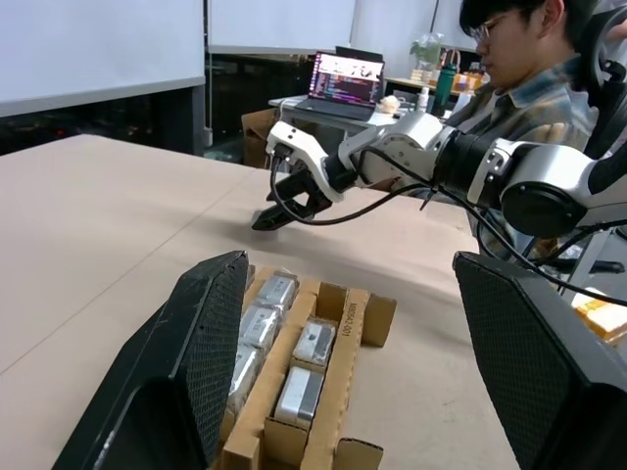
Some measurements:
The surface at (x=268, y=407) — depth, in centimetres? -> Around 22.4 cm
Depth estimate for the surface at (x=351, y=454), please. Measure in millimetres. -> Around 215 mm
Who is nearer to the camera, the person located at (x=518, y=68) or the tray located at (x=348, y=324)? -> The tray
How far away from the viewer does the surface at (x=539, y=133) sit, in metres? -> Around 0.694 m
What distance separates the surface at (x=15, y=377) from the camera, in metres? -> Around 0.267 m
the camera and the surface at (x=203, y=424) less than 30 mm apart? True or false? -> False
